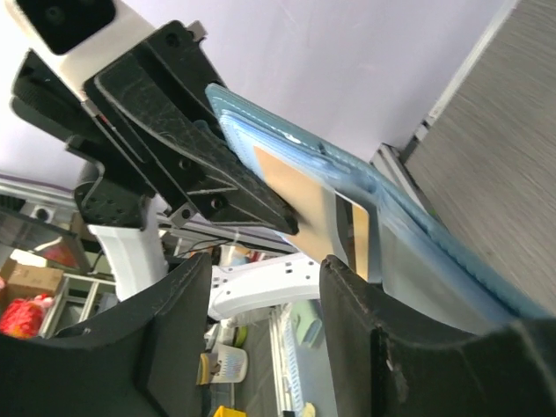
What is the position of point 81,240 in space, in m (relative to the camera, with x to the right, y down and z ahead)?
(-0.369, 0.060, 0.703)

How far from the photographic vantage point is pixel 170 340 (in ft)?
0.282

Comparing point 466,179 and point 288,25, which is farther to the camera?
point 288,25

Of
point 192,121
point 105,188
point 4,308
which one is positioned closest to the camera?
point 192,121

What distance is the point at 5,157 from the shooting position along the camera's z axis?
663 mm

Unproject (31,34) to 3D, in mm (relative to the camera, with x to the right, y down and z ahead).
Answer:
(-121, -85, 184)

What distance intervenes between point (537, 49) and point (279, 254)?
576mm

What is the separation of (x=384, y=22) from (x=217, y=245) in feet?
1.675

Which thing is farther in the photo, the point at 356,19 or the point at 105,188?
the point at 356,19

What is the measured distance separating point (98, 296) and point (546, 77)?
14.599 ft

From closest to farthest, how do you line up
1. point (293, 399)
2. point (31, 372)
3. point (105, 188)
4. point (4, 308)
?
point (31, 372), point (105, 188), point (293, 399), point (4, 308)

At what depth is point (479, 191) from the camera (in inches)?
19.06

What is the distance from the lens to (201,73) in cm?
19.5

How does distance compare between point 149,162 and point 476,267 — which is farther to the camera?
point 149,162

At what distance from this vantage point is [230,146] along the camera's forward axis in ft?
0.578

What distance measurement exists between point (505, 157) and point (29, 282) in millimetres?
4355

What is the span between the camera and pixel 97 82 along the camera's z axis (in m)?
0.183

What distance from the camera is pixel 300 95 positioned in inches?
25.78

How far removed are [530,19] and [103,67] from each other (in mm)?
521

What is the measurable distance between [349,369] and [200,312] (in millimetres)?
53

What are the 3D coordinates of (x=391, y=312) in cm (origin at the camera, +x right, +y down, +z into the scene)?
(2.5, 2.3, 8.6)

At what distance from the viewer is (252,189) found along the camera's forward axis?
17.6 centimetres

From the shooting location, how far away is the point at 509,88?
481 mm
